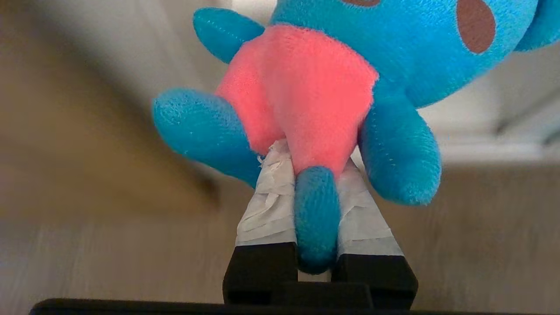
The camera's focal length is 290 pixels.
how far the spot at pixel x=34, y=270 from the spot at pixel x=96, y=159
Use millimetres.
Roughly 667 millimetres.
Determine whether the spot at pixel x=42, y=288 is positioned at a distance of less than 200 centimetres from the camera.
yes
